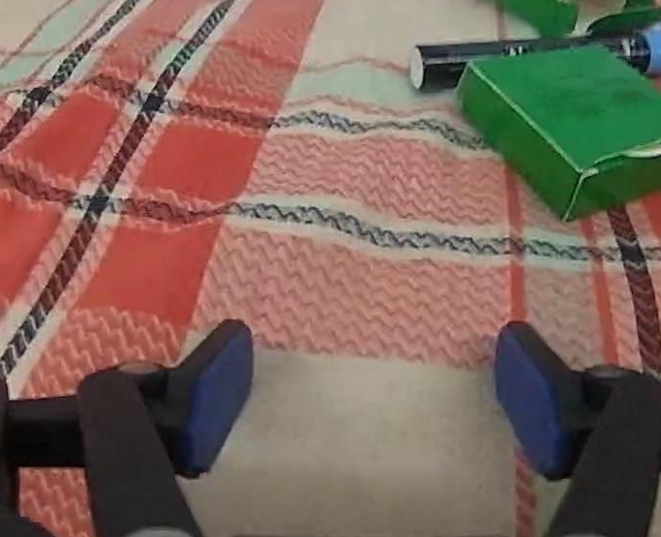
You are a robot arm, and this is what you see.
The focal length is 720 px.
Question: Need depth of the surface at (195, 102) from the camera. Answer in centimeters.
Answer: I'd say 22.4 centimeters.

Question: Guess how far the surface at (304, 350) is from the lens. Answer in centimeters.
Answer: The depth is 15.5 centimeters.

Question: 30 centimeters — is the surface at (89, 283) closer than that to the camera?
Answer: yes

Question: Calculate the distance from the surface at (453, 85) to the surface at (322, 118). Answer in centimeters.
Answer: 4.7 centimeters or so.

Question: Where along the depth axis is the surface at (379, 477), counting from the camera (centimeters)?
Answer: Its depth is about 13.3 centimeters.

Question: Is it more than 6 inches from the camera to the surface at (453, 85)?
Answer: yes

